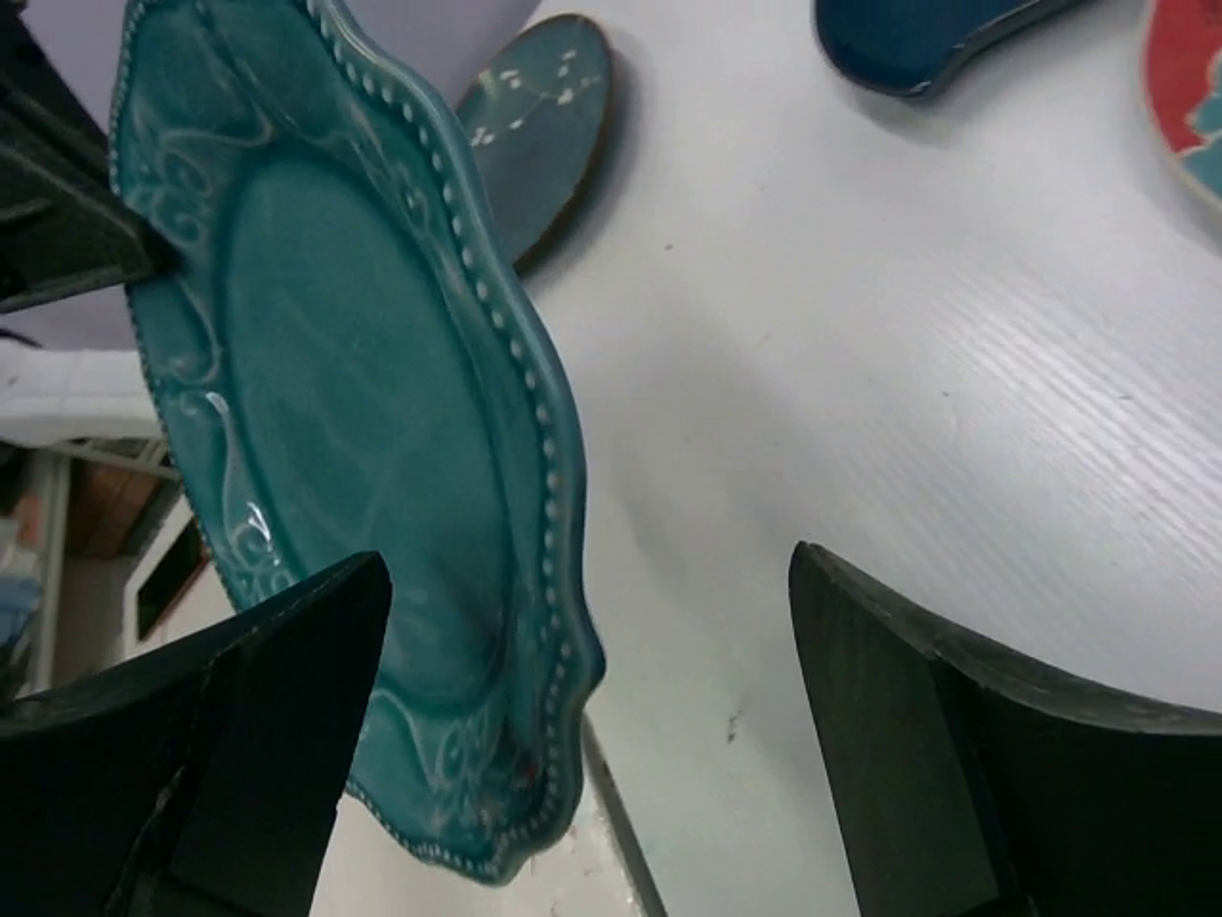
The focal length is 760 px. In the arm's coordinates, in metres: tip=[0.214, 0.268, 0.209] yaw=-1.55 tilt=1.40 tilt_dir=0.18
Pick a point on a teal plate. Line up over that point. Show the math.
Teal plate: at (354, 373)
Spot straight below the gripper: (941, 684)
Error right in the picture ≈ -0.041 m
Error up in the picture ≈ 0.046 m
Picture right, in the arm's axes = (cos(yaw), sin(yaw)) = (cos(-1.55), sin(-1.55)) = (0.021, -1.000)
Picture up, in the arm's axes = (-sin(yaw), cos(yaw)) = (1.000, 0.021)
Move = error right × picture right + error up × picture up = -0.041 × (0.021, -1.000) + 0.046 × (1.000, 0.021) = (0.045, 0.042) m
New position = tip + move = (0.214, 0.268) + (0.045, 0.042) = (0.259, 0.310) m
Length of the move = √(0.045² + 0.042²) = 0.062 m
Lined up already (within 0.02 m)? 0.062 ≥ 0.02, so no
